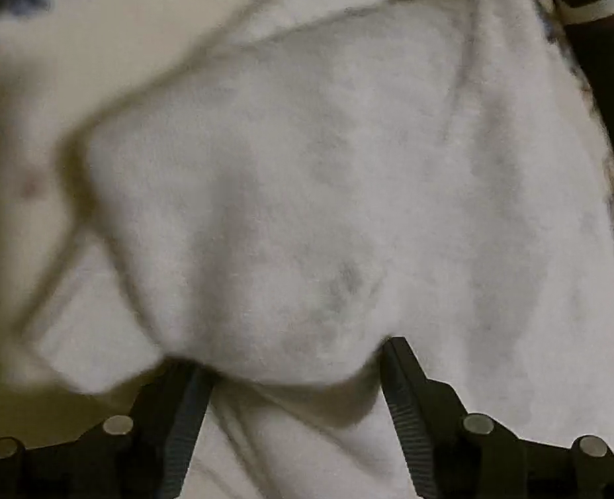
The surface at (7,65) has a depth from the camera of 7.1 cm.
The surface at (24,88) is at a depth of 7.5 cm.
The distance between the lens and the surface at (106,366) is 9.0 cm.
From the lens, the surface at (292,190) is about 10.1 cm away.
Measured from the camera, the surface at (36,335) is 8.1 cm away.
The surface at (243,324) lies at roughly 9.7 cm from the camera.
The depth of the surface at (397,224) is 12.2 cm.
